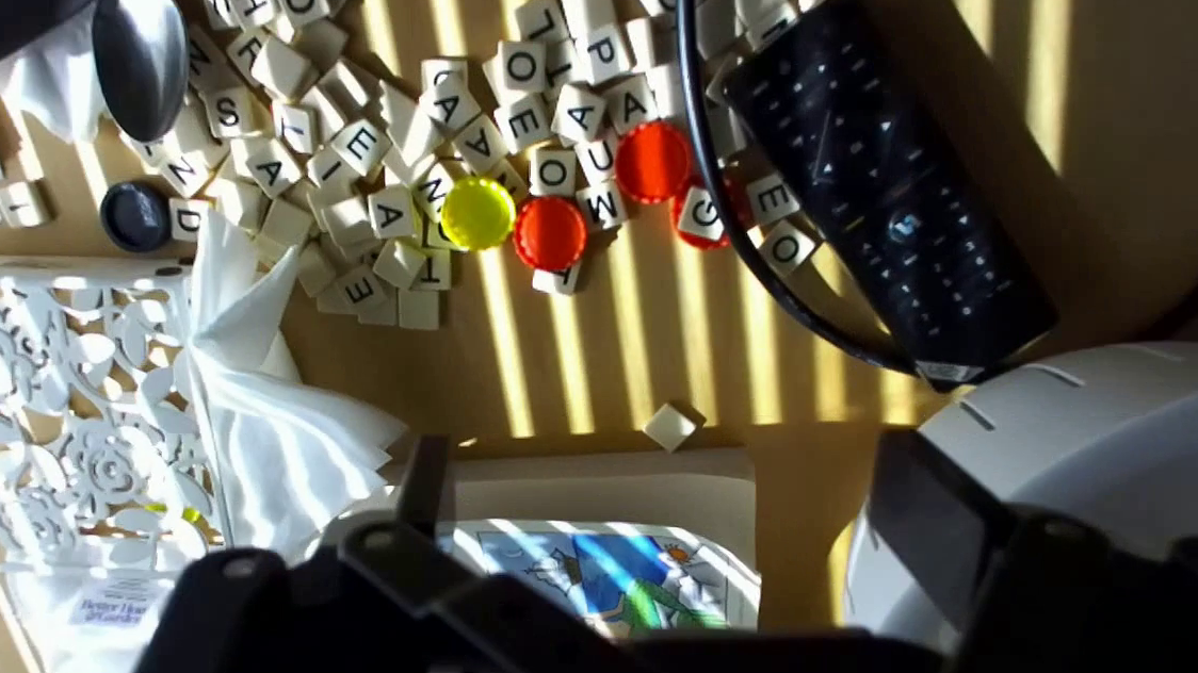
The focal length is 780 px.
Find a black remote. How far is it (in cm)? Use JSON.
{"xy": [850, 136], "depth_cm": 29.6}
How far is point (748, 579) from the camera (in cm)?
35.8
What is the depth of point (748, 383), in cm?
36.2
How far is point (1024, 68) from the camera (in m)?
0.304
